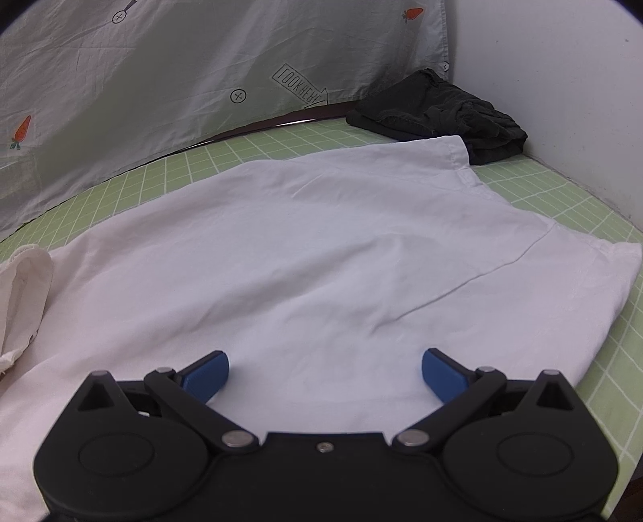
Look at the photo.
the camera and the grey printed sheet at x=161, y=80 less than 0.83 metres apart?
Yes.
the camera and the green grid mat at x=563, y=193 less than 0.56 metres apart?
Yes.
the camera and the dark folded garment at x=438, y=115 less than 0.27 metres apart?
No.
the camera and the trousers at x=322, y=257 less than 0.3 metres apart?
Yes.
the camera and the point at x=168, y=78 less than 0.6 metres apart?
Yes.
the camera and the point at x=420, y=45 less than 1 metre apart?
Yes.
